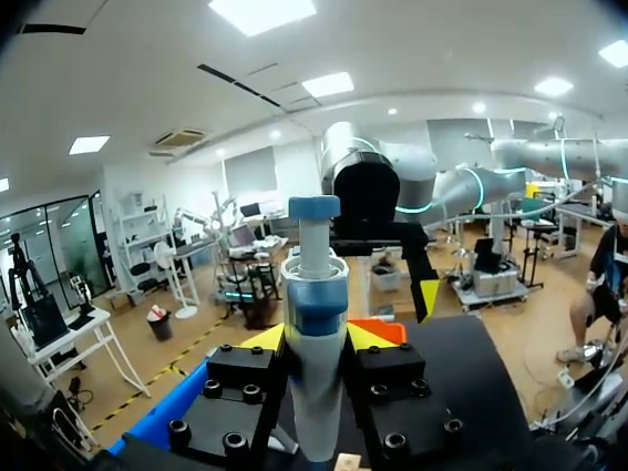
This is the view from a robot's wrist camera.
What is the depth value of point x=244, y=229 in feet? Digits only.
7.9
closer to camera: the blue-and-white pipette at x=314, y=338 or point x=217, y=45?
blue-and-white pipette at x=314, y=338
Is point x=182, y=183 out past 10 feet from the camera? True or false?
true
